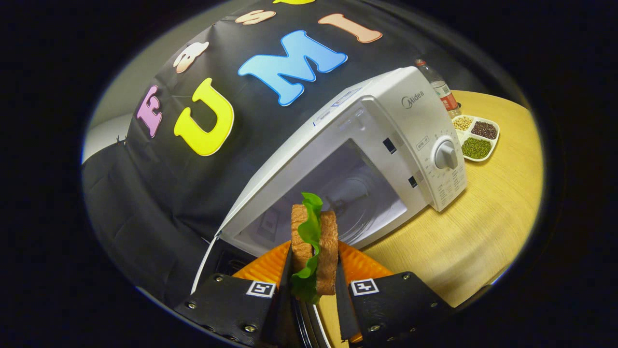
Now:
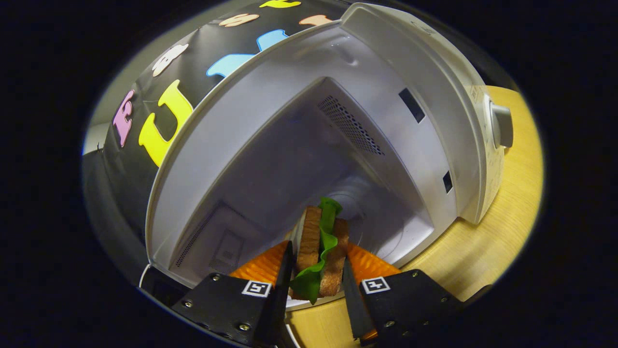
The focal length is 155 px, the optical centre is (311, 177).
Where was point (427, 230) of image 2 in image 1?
[403, 209]
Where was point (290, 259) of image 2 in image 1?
on the gripper
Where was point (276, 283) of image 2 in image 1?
on the gripper
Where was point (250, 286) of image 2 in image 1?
on the gripper
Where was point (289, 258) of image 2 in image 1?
on the gripper
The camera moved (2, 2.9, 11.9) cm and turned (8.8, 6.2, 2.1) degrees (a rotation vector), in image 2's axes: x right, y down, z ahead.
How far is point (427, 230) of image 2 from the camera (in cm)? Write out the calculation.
Same point in image 1: (403, 209)
Lens distortion: too large to triangulate
Depth ≈ 12.1 cm
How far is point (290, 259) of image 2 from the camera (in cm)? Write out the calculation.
Same point in image 1: it moves with the camera, so can't triangulate
Depth ≈ 10.7 cm
